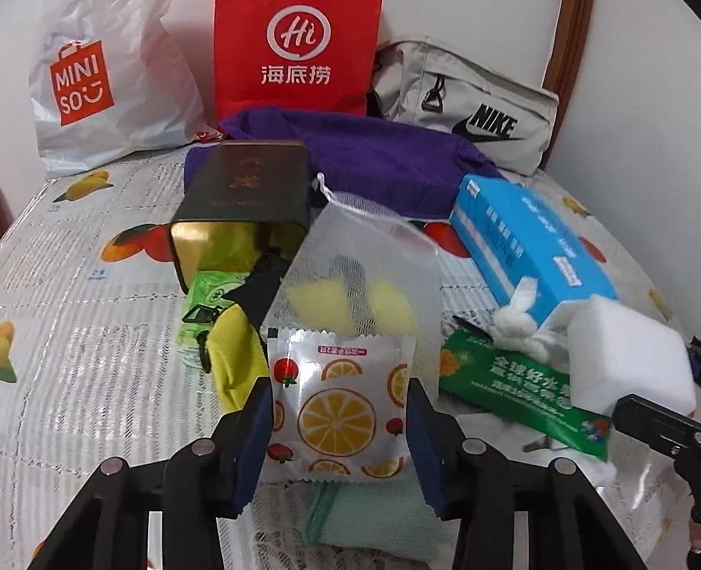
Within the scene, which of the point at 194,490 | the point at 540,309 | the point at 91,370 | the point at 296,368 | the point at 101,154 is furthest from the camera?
the point at 101,154

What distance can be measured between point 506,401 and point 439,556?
89mm

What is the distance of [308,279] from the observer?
15.0 cm

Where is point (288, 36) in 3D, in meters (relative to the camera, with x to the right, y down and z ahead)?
(-0.077, -0.334, 0.326)

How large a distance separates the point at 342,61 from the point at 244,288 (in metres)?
0.398

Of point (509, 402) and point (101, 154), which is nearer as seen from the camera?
point (509, 402)

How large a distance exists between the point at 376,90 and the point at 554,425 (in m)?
0.483

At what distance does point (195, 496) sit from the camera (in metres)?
0.054

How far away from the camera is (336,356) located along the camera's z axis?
0.113 meters

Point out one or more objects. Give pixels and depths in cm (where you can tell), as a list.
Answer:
- bed (56, 307)
- orange-print sachet (342, 408): 11.0 cm

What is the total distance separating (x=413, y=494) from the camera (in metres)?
0.116

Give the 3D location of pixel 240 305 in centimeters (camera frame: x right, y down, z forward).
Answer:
(-4.8, 0.9, 13.4)

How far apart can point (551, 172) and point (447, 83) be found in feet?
1.493

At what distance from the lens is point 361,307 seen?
0.518ft

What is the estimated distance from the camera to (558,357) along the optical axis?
0.170 m

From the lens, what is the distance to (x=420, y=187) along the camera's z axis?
280 millimetres

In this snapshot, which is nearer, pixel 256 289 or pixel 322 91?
pixel 256 289

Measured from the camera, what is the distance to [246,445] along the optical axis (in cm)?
7.8
